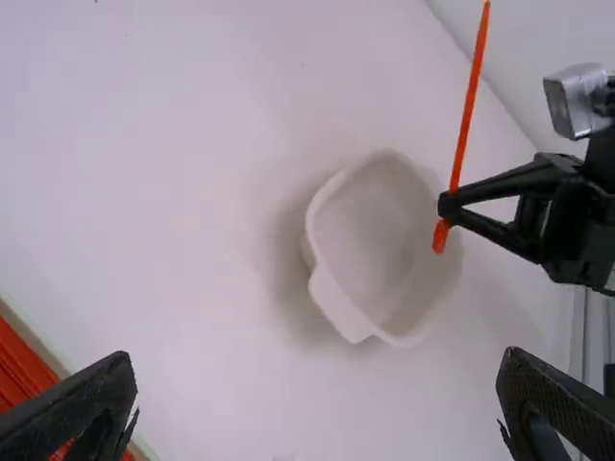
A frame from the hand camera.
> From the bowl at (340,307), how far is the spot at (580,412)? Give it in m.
The distance is about 0.197 m.
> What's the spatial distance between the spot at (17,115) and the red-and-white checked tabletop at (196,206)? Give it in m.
I'd need a view that shows the red-and-white checked tabletop, and this one doesn't.
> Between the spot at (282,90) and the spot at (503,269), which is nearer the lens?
The spot at (282,90) is nearer.
